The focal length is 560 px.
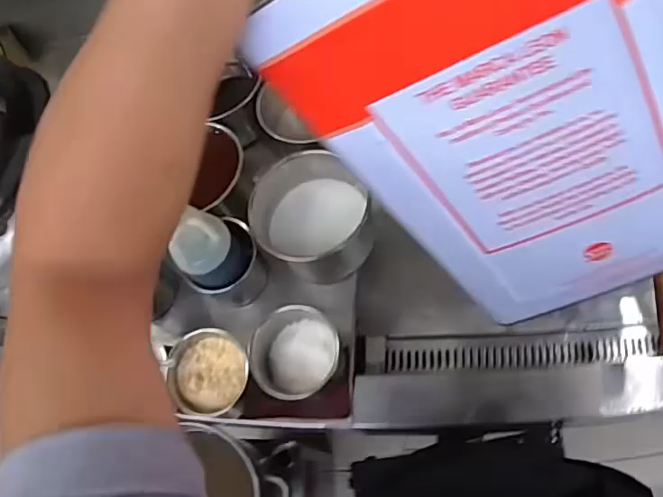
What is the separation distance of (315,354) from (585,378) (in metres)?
0.427

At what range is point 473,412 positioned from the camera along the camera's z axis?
75.5 cm

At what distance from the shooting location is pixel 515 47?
25.8 centimetres

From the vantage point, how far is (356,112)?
0.305 m

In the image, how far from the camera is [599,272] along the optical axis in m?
0.410

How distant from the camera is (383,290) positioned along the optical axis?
96.8 cm

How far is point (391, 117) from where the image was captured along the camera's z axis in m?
0.305

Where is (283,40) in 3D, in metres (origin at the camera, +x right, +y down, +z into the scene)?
(-0.026, -0.104, 0.265)

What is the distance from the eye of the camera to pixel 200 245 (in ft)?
2.353

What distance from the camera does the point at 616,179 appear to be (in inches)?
12.86

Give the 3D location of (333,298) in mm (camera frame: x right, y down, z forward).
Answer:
(3, 86, 962)

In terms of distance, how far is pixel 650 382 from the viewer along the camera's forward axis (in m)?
0.809

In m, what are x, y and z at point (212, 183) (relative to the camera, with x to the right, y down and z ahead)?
(-0.176, -0.092, 0.799)
